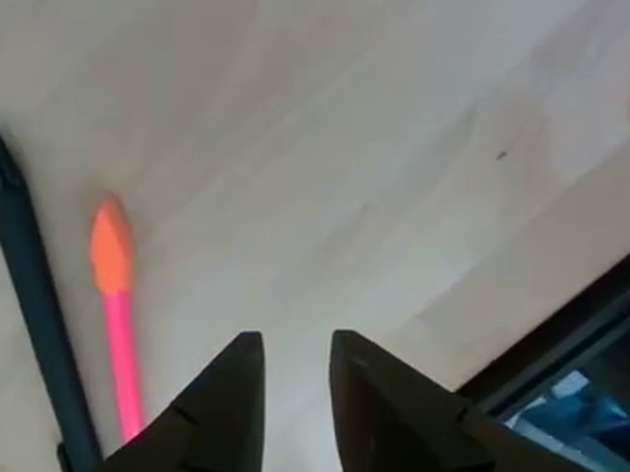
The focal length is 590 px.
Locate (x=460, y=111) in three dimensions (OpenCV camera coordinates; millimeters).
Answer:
(40, -34, 171)

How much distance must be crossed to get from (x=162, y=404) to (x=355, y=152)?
0.336 feet

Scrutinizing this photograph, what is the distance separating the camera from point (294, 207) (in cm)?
16.8

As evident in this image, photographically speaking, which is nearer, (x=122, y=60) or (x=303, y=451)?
(x=122, y=60)

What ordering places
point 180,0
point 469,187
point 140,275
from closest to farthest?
point 180,0, point 140,275, point 469,187

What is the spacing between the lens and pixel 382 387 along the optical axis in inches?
3.13

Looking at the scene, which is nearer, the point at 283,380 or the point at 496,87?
the point at 496,87

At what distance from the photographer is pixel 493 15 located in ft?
0.52

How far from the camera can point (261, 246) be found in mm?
171

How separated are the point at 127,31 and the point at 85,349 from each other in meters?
0.09

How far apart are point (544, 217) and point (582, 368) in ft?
0.25

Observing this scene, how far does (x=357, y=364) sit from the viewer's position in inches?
3.48

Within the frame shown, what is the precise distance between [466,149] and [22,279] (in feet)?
0.42

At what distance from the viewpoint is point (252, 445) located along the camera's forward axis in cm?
7.4

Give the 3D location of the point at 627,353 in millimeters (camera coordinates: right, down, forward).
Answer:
(121, 46, 243)

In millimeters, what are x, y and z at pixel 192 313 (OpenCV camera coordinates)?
(-37, 24, 174)

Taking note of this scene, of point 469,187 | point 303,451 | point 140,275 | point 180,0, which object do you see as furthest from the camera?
point 303,451

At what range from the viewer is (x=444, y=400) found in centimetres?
7.7

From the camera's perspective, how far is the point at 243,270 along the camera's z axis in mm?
173

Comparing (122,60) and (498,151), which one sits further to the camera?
(498,151)

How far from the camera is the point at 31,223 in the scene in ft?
0.46

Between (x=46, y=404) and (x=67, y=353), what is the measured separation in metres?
0.03

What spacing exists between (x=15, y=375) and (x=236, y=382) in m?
0.12
